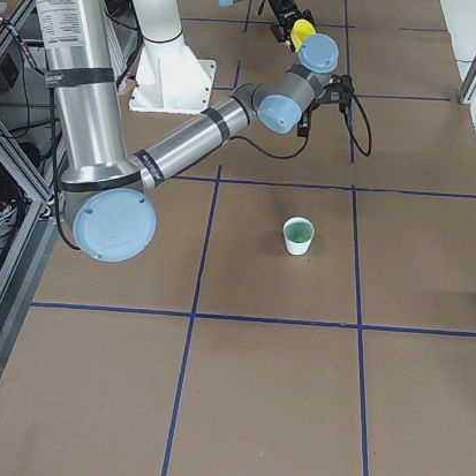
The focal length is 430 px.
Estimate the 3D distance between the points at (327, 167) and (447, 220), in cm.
37.0
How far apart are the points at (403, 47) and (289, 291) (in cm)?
108.9
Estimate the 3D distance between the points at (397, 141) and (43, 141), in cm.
190.7
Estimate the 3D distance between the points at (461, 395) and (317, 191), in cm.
61.0
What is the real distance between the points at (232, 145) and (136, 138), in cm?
30.6
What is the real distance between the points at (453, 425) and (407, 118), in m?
0.904
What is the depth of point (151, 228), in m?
0.659
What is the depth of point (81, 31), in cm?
57.5
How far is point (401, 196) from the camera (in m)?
1.225
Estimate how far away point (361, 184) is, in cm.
125.4
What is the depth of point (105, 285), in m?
1.066
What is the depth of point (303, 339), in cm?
99.0
